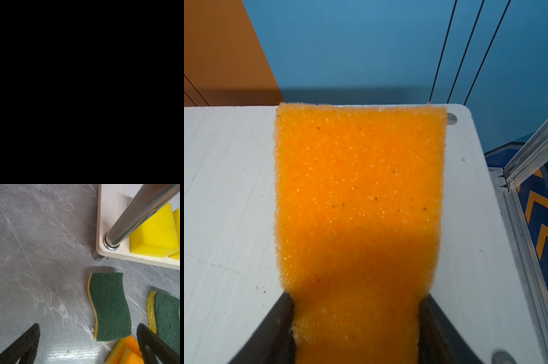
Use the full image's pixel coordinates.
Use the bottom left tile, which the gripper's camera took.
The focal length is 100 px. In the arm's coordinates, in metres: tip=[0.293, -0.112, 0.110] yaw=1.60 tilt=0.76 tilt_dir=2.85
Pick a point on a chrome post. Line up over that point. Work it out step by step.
Chrome post: pixel (143, 215)
Spot straight below the gripper: (72, 315)
Gap right in the picture ≈ 0.045 m
Gap up in the picture ≈ 0.099 m
Picture right, in the arm's axes = (cos(yaw), sin(yaw)) = (cos(1.60), sin(1.60)) = (-0.029, 1.000)
Picture up, in the arm's axes = (-sin(yaw), cos(yaw)) = (-1.000, -0.029)
Move = gap right × picture right + gap up × picture up = 0.045 × (-0.029, 1.000) + 0.099 × (-1.000, -0.029) = (-0.100, 0.042) m
Target = tip + move = (0.293, -0.112) + (-0.100, 0.042) = (0.193, -0.070) m
Length of the move = √((-0.100)² + 0.042²) = 0.108 m
Lined up already (within 0.02 m)? 0.108 ≥ 0.02, so no
